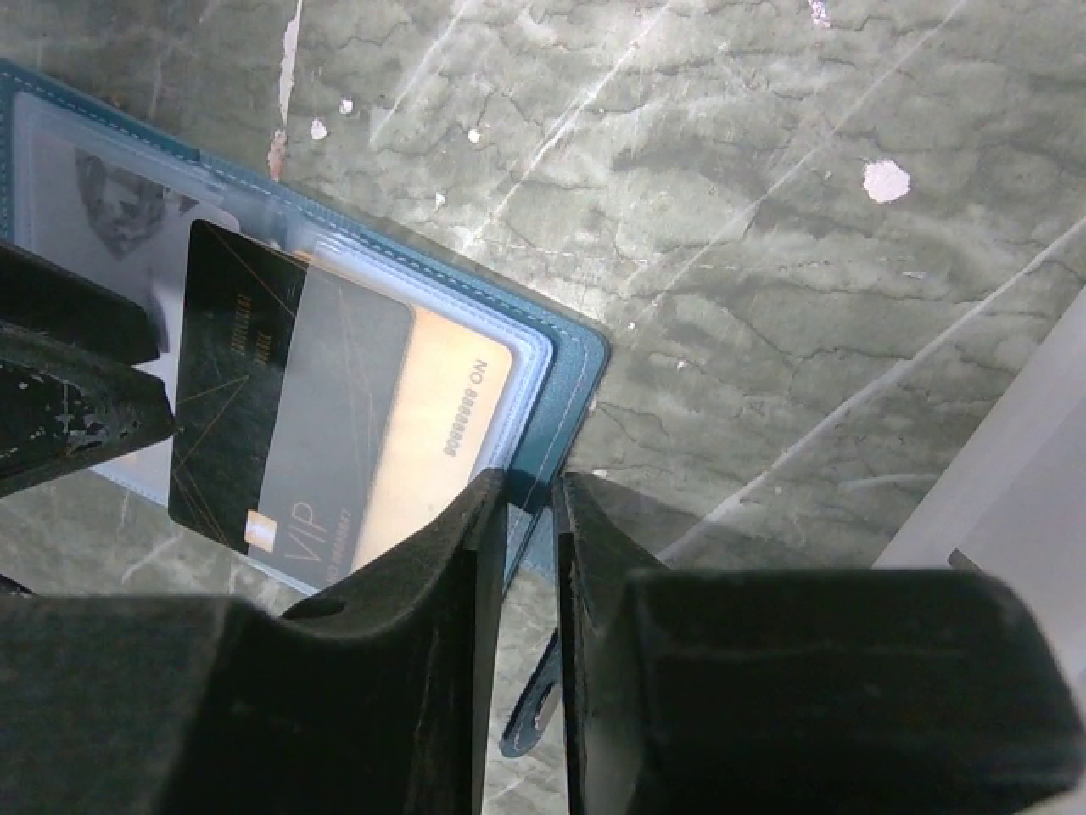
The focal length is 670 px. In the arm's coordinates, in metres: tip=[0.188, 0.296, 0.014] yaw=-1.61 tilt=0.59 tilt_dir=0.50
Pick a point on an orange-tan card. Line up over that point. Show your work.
Orange-tan card: at (450, 410)
Going straight down, the gripper lands at: (541, 478)
Gap right in the image ≈ -0.021 m
Gap up in the image ≈ 0.015 m
Image right, in the arm's axes = (cos(yaw), sin(yaw)) = (cos(-1.61), sin(-1.61)) = (-0.039, -0.999)
Image up, in the arm's axes = (-sin(yaw), cos(yaw)) = (0.999, -0.039)
Move = gap right * image right + gap up * image up = -0.021 * (-0.039, -0.999) + 0.015 * (0.999, -0.039) = (0.016, 0.020) m
New position = tip + move = (0.188, 0.296) + (0.016, 0.020) = (0.204, 0.316) m
Distance to move = sqrt(0.016^2 + 0.020^2) = 0.026 m
Lined up to begin with (within 0.02 m)? 0.026 >= 0.02, so no
